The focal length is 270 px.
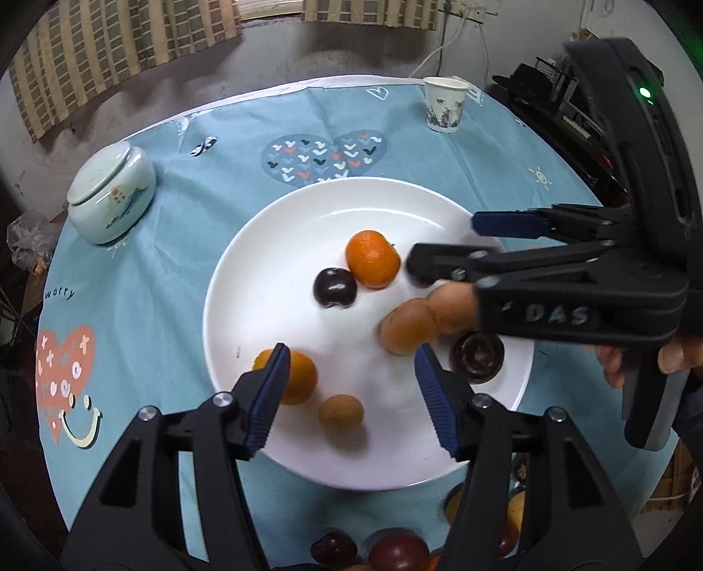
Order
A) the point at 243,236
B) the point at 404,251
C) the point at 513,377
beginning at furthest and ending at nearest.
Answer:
1. the point at 404,251
2. the point at 243,236
3. the point at 513,377

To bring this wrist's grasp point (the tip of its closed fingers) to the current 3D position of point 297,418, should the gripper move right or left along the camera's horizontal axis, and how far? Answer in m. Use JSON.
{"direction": "left", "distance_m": 0.037}

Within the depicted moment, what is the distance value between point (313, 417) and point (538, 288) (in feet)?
0.521

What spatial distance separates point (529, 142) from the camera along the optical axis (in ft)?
1.193

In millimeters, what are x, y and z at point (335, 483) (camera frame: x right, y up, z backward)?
(-9, -121, -125)

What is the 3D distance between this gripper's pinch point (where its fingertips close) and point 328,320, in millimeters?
76

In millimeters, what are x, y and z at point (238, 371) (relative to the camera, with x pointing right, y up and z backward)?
(-80, -66, -171)

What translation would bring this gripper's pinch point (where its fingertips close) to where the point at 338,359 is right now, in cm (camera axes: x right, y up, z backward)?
(-0.9, -2.4, -6.0)

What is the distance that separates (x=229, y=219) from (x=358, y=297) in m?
0.156

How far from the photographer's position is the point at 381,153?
1.048 feet

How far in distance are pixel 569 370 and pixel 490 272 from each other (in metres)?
0.211

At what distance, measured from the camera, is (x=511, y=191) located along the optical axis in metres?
0.300

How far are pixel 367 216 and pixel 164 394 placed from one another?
238 mm

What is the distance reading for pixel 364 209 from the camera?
0.245 metres

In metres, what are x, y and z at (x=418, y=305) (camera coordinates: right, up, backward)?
(0.045, -0.019, -0.179)

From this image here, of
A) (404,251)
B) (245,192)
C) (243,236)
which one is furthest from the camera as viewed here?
(245,192)

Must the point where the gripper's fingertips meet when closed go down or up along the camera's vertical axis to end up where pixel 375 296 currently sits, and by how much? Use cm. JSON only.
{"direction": "up", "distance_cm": 2.0}

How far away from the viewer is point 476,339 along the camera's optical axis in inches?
7.03

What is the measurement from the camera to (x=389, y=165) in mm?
308

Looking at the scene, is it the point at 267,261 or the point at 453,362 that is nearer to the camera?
the point at 453,362

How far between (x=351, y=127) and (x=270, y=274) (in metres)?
0.260

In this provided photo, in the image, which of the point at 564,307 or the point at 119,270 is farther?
the point at 119,270

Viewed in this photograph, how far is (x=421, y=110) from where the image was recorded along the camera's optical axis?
0.385 meters

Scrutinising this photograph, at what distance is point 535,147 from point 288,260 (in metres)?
0.459

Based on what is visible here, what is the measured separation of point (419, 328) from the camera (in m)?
0.172

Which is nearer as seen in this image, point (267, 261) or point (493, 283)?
point (493, 283)

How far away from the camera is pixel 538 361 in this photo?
0.640ft
